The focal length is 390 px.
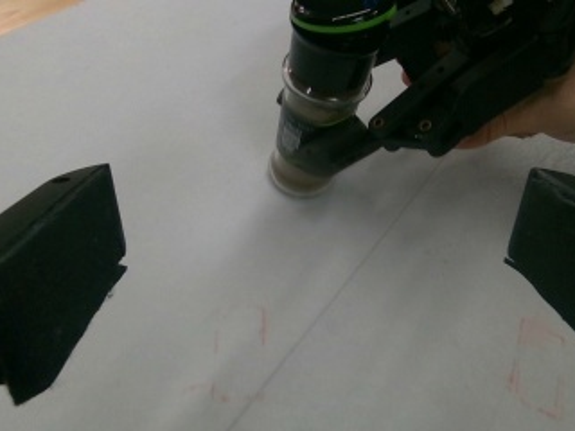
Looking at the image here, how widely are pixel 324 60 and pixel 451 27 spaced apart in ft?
0.233

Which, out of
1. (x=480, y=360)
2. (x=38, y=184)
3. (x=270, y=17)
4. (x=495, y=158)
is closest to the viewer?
(x=480, y=360)

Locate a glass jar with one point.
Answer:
(320, 99)

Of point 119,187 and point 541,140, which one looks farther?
point 541,140

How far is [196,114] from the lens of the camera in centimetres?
26.1

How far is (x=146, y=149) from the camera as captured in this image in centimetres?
24.0

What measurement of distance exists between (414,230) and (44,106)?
9.71 inches

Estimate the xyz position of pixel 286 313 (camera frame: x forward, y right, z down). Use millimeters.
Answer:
(195, 0, 49)

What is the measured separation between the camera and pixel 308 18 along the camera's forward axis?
0.146 m

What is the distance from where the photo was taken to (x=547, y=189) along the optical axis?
0.252 ft

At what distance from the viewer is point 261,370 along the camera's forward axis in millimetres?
179

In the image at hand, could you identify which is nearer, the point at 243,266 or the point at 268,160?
the point at 243,266

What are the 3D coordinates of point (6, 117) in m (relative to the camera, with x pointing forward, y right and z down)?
(0.243, -0.176, -0.061)

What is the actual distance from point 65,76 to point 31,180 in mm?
91

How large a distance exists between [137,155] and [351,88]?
0.139 metres

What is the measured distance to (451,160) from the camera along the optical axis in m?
0.265

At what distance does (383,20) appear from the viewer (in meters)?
0.146

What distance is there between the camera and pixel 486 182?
0.844ft
